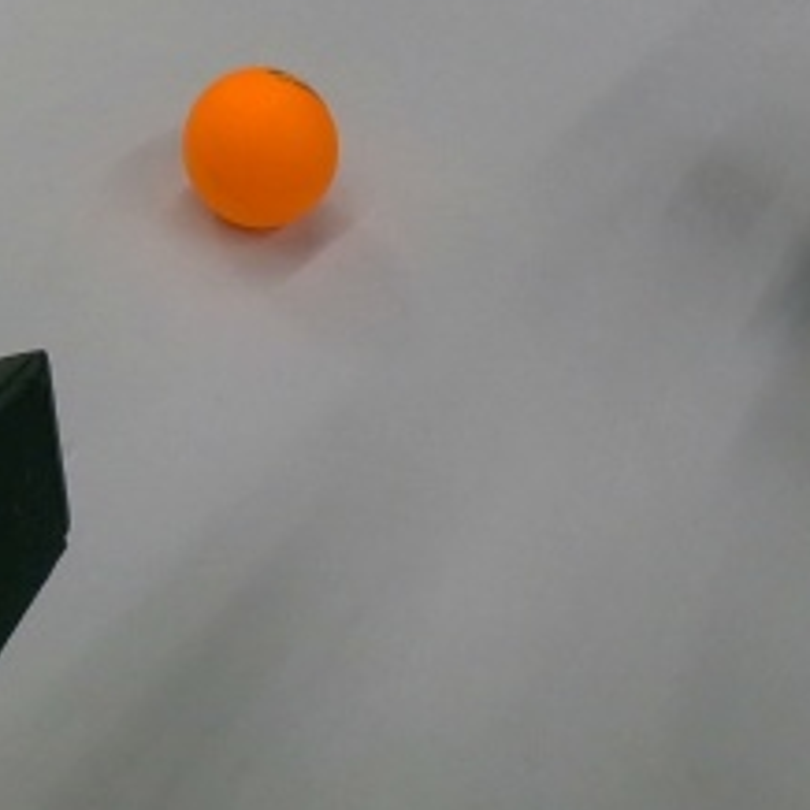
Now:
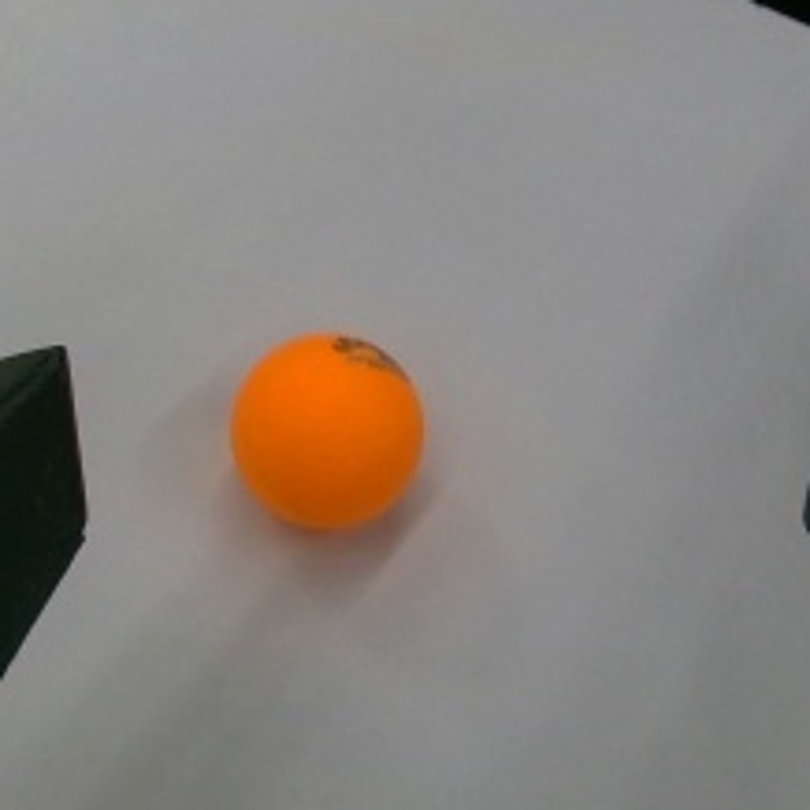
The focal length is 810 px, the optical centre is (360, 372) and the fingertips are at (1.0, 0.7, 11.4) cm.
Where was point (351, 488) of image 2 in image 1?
[276, 183]
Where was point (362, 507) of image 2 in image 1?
[284, 208]
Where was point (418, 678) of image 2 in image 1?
[324, 341]
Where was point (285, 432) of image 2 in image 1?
[225, 144]
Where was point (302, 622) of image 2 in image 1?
[235, 298]
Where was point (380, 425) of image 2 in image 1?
[302, 137]
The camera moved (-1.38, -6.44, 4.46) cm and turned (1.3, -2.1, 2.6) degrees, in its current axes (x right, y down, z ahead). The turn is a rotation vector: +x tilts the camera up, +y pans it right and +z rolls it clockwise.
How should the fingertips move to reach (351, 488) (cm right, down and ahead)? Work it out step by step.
Match in image 1: (276, 183)
Lens distortion: small
Without the rotation = (276, 183) rotated by (-1.3, 2.1, -2.6) degrees = (298, 206)
Parallax in y = 206 - 488 = -282 px
Pixels from centre = 206 - 372 = -166 px
Depth = (focal length · move down - pixels from centre · move ahead) / parallax = (810 · (-6.44) - (-166) · 4.46) / (-282) = (-5216.4 - (-740.36)) / (-282) = -4476.04 / (-282) = 15.9 cm
Right of the camera = (x - centre x) · depth / focal length = (351 - 360) · 15.9 / 810 = -0.2 cm
Down from the camera = (y - centre y) · depth / focal length = (488 - 372) · 15.9 / 810 = 2.3 cm
Offset = (right, down, depth) - fingertips = (-0.2, 2.3, 15.9) - (1.0, 0.7, 11.4) = (-1.2, 1.6, 4.5) cm
Between the fingers? no
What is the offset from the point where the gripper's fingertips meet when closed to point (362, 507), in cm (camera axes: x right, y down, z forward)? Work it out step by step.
Match in image 1: (284, 208)
Lens distortion: small
Without the rotation = (284, 208) rotated by (-1.3, 2.1, -2.6) degrees = (307, 230)
Parallax in y = 230 - 507 = -277 px
Pixels from centre = 230 - 372 = -142 px
Depth = (focal length · move down - pixels from centre · move ahead) / parallax = (810 · (-6.44) - (-142) · 4.46) / (-277) = (-5216.4 - (-633.32)) / (-277) = -4583.08 / (-277) = 16.5 cm
Right of the camera = (x - centre x) · depth / focal length = (362 - 360) · 16.5 / 810 = 0.0 cm
Down from the camera = (y - centre y) · depth / focal length = (507 - 372) · 16.5 / 810 = 2.8 cm
Offset = (right, down, depth) - fingertips = (0.0, 2.8, 16.5) - (1.0, 0.7, 11.4) = (-1.0, 2.1, 5.1) cm
Between the fingers? no
